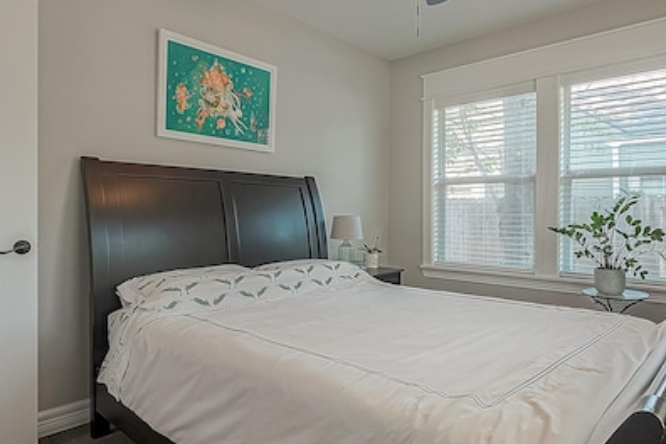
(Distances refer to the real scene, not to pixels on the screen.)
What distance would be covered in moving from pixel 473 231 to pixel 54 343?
3.12 meters

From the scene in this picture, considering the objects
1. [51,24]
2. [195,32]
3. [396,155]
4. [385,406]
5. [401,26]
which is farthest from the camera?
[396,155]

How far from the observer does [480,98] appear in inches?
151

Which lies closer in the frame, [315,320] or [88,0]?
[315,320]

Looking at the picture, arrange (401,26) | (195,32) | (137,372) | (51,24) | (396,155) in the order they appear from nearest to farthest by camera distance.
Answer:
(137,372)
(51,24)
(195,32)
(401,26)
(396,155)

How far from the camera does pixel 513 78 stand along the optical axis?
361cm

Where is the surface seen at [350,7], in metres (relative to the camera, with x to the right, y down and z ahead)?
(0.13, -1.55, 3.29)

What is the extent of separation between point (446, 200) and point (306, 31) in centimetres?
186

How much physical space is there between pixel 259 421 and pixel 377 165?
325cm

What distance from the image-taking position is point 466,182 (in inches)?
157

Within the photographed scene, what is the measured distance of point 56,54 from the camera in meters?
2.33

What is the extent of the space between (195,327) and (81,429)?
117 cm

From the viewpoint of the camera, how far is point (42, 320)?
2.31m

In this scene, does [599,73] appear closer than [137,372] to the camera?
No

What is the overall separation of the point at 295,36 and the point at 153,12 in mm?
1138

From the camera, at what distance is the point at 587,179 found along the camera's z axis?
3.32m

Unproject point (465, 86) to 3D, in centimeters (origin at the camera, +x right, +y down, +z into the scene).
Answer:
(112, -115, 389)

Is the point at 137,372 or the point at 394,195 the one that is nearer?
the point at 137,372

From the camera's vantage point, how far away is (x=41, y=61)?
2.28 m

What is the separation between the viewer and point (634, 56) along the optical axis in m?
3.06

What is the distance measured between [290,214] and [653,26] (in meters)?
2.71

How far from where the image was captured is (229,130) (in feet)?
10.2

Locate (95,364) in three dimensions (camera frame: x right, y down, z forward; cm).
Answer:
(-119, 71, 229)
